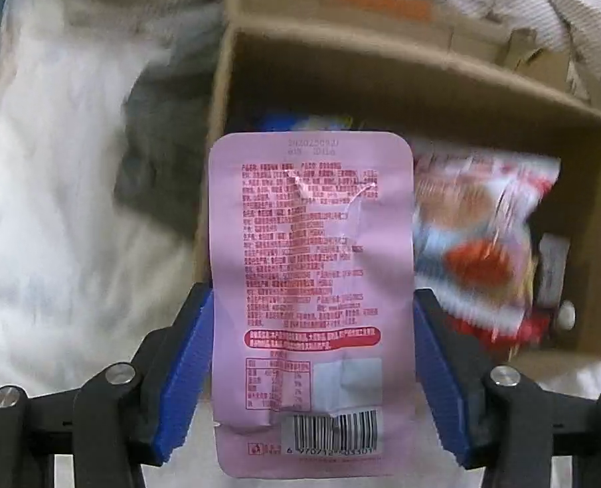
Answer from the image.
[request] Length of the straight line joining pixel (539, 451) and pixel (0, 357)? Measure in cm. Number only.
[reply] 31.4
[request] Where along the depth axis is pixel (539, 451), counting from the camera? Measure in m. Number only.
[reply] 0.054
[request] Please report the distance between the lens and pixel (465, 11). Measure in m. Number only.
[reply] 0.406
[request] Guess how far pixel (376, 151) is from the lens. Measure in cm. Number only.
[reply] 11.6
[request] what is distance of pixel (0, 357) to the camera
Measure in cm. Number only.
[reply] 23.0
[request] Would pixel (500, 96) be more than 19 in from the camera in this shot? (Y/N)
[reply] N
